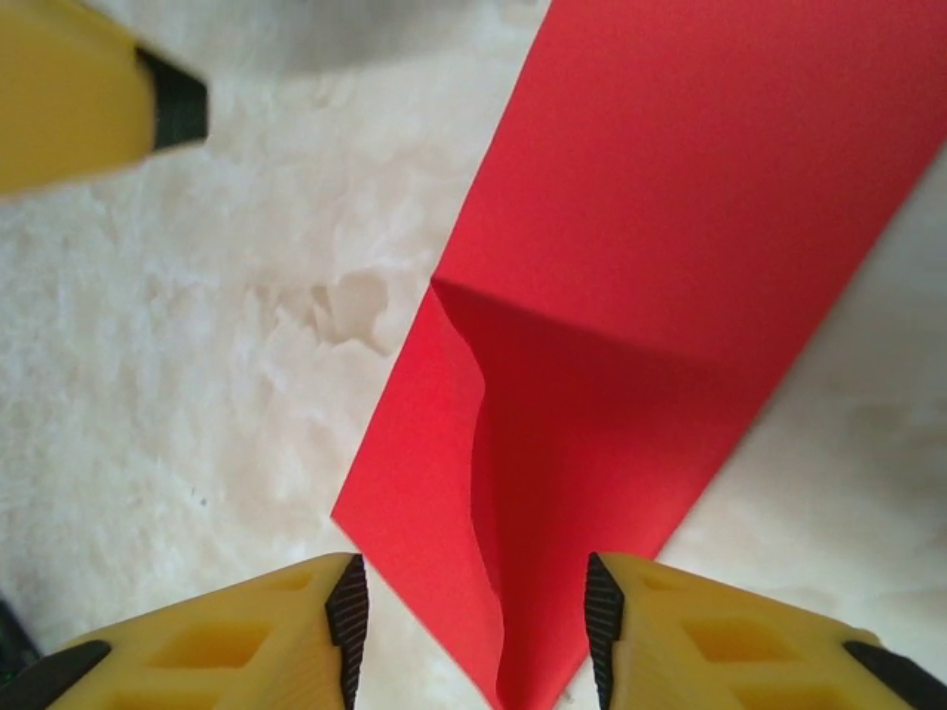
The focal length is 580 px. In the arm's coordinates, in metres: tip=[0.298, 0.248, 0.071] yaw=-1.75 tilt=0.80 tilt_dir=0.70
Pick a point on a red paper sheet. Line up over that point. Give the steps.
Red paper sheet: pixel (699, 166)
Going straight down, the gripper lands at: (631, 511)
Gap right in the picture ~ 0.017 m
Gap up in the picture ~ 0.080 m
Picture right, in the arm's axes = (cos(yaw), sin(yaw)) = (cos(-1.75), sin(-1.75)) = (-0.178, -0.984)
Picture up, in the arm's axes = (-sin(yaw), cos(yaw)) = (0.984, -0.178)
Move = gap right * picture right + gap up * picture up = 0.017 * (-0.178, -0.984) + 0.080 * (0.984, -0.178) = (0.076, -0.031) m
Target = tip + move = (0.298, 0.248) + (0.076, -0.031) = (0.374, 0.217) m
Length of the move = sqrt(0.076**2 + (-0.031)**2) = 0.082 m
Lined up to begin with (within 0.02 m)? 0.082 >= 0.02, so no
